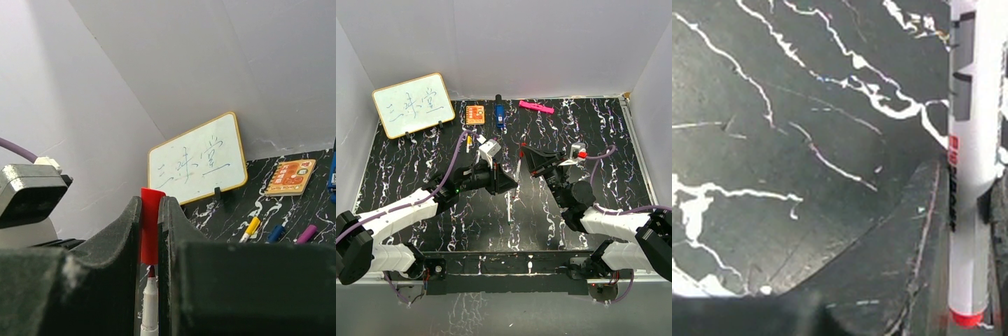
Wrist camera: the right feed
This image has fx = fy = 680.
Question: Which is farther from the spot the photo was taken from, the red-tipped pen located at (977,9) or the spot at (847,71)?
Answer: the spot at (847,71)

Question: Camera-wise, the spot at (998,214) or the spot at (879,305), which is closer?
Answer: the spot at (879,305)

Question: which one is more distant the spot at (757,214) or the spot at (993,166)
Answer: the spot at (757,214)

Question: what is distance of the spot at (757,162) to the camera
Answer: 0.323 metres

Question: What's the depth of the spot at (1002,205) in this frame?
Answer: 0.118 metres

Question: How much distance lies between the red-tipped pen located at (977,9) and the spot at (993,166), point to point?
Answer: 0.037 metres

